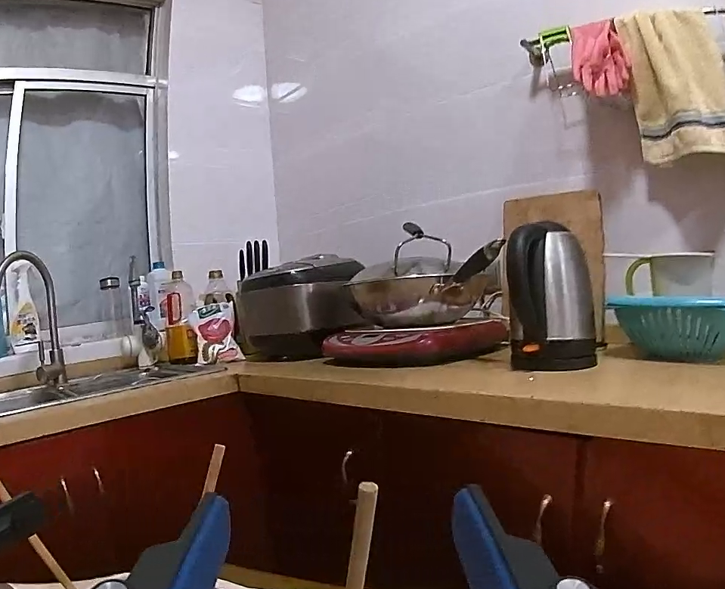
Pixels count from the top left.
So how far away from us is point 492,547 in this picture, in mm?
87 mm

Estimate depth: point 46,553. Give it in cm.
20.2 cm

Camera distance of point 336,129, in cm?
154.2 cm

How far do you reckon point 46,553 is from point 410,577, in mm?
606 mm

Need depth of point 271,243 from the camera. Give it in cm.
176.7 cm

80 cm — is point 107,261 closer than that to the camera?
Nope

